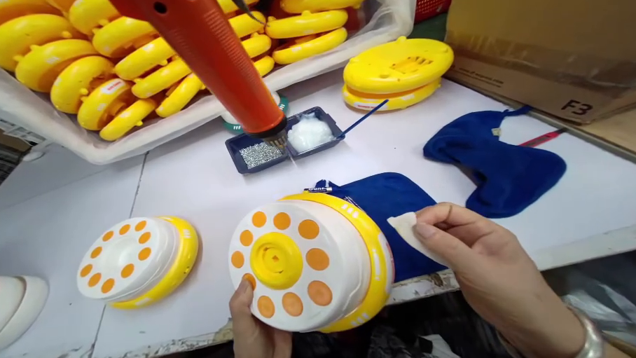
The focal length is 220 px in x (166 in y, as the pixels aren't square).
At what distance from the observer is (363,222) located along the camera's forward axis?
0.232 meters

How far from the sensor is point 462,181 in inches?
14.07

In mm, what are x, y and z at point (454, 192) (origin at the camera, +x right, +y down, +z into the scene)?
(192, 25, 349)

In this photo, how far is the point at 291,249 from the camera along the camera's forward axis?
0.215 metres

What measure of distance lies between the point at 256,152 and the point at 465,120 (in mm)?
389

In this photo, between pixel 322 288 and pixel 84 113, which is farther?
pixel 84 113

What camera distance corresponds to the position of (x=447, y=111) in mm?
448

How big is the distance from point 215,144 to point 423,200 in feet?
1.666

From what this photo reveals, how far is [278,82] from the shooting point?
1.545 feet

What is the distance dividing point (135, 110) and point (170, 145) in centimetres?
17.8

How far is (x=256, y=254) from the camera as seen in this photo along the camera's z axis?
0.751 ft

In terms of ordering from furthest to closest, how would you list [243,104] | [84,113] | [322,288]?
[84,113] → [322,288] → [243,104]

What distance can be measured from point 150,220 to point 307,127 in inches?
14.14

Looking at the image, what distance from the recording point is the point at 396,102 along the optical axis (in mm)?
445

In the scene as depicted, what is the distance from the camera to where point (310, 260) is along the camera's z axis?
20.1 centimetres

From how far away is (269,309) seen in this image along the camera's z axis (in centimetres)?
21.0

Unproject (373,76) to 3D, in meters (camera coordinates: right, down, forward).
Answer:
(0.097, -0.247, 0.406)

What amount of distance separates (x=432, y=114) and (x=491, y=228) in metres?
0.343

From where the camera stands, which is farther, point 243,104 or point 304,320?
point 304,320

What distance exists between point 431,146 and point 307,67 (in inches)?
13.08

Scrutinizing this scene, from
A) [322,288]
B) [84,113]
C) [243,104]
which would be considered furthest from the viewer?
[84,113]

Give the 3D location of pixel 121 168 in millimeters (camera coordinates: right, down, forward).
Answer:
(-625, -45, 614)

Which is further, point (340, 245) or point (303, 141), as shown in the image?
point (303, 141)
